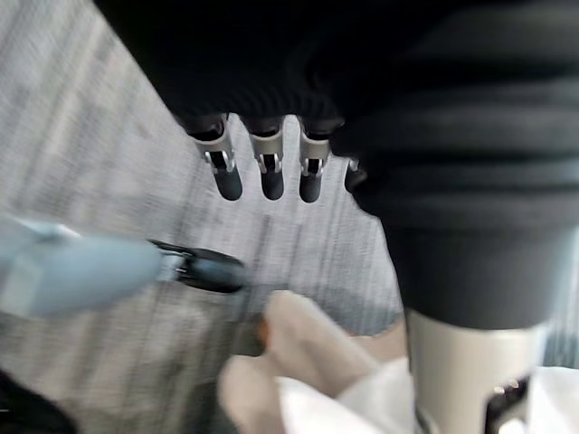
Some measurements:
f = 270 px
**Relative to the point at column 532, row 358, how far back does the point at column 213, row 209 sit?**
48.4 centimeters

**Does the point at column 179, row 197 appear closer to the camera than the point at column 400, row 263 in this picture? Write 1 for yes and 0 for no.**
0

**I want to know how far the point at column 355, row 138 is from the camera.**
6.4 centimeters

**how far away is the point at column 511, row 246 from the camera in this shot**
6.1 centimeters

**Need depth of the point at column 37, row 287 from the camera.**
19.1 centimeters

